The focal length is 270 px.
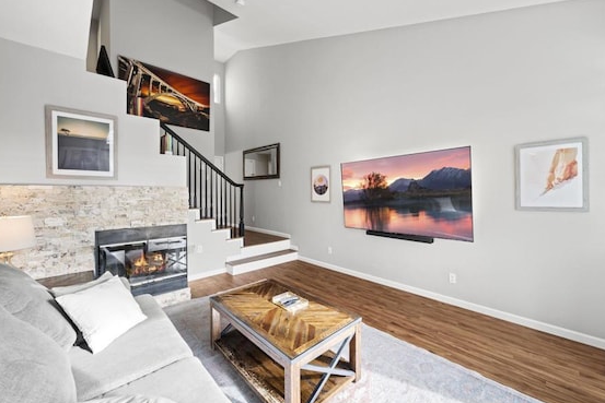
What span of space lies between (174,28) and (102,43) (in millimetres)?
1211

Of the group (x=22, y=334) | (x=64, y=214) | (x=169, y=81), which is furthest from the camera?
(x=169, y=81)

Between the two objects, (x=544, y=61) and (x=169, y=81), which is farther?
(x=169, y=81)

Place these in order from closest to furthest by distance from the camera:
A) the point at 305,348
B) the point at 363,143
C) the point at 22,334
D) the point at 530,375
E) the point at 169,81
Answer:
the point at 22,334, the point at 305,348, the point at 530,375, the point at 363,143, the point at 169,81

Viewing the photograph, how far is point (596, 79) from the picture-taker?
2.15 m

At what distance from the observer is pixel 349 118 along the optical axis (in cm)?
423

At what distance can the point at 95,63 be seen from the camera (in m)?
5.58

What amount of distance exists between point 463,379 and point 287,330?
54.1 inches

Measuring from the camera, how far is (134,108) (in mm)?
4592

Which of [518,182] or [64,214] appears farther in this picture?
[64,214]

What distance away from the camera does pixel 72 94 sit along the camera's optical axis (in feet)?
10.2

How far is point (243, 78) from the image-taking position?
675cm

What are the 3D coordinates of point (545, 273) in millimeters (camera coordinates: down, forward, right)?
(702, 2481, 2374)

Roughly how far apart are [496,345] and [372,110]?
314 centimetres

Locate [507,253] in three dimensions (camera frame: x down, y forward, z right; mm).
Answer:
(554, 2714, 2172)

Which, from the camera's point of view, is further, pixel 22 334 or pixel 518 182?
pixel 518 182

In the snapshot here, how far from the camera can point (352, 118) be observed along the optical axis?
4.18 meters

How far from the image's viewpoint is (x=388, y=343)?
2.41 metres

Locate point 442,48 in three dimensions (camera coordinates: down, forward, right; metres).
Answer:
(-1.85, 3.08, 1.70)

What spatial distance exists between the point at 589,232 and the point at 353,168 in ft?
8.95

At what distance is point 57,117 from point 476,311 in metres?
5.08

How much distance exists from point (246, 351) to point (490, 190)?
9.45 feet

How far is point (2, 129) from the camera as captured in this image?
9.23ft
